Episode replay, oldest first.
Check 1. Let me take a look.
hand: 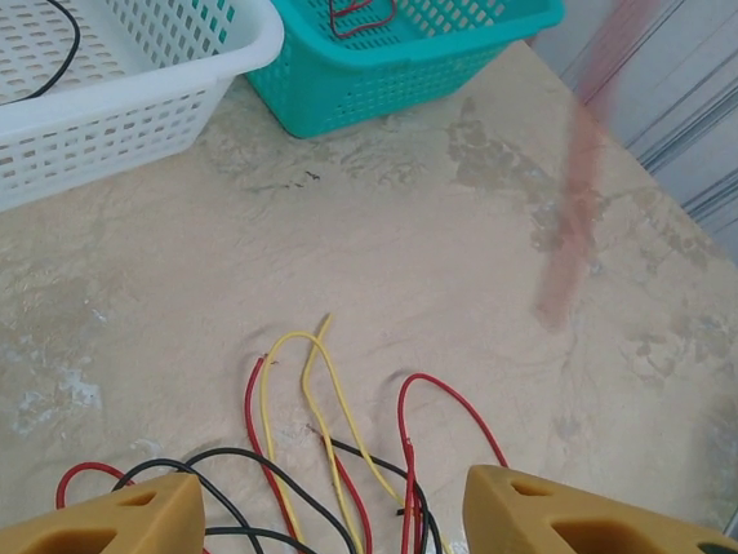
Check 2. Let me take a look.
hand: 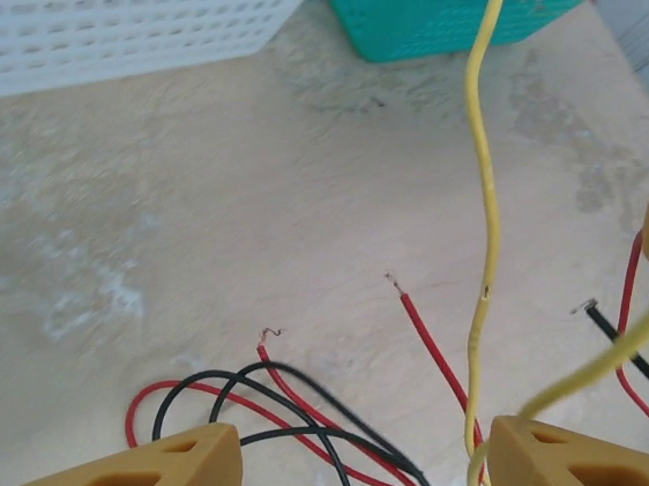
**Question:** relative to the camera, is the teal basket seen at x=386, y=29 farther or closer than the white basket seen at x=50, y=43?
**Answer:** farther

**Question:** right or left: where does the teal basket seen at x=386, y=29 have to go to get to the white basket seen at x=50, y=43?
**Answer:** left

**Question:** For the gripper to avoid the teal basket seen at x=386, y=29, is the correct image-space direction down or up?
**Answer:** down

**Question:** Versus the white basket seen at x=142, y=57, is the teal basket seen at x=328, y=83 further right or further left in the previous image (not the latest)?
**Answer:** right

